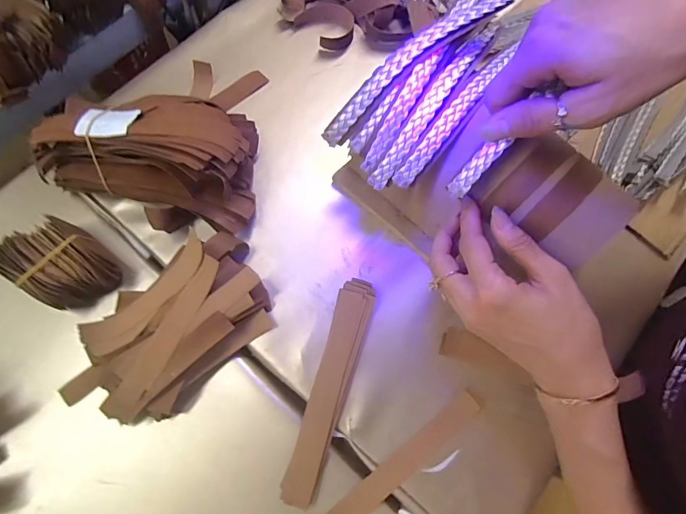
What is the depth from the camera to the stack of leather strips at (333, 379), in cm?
32.5
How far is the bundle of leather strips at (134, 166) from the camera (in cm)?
34.8
